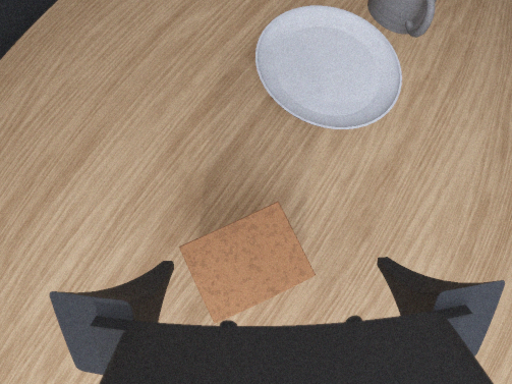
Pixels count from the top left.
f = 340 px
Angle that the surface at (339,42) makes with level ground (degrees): 0 deg
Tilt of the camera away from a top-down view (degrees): 13 deg
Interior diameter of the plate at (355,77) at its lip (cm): 16 centimeters
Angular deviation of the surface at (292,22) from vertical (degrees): 60 deg
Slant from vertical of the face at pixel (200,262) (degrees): 90 deg
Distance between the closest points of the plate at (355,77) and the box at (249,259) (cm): 10 centimeters
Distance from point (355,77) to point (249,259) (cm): 24 centimeters
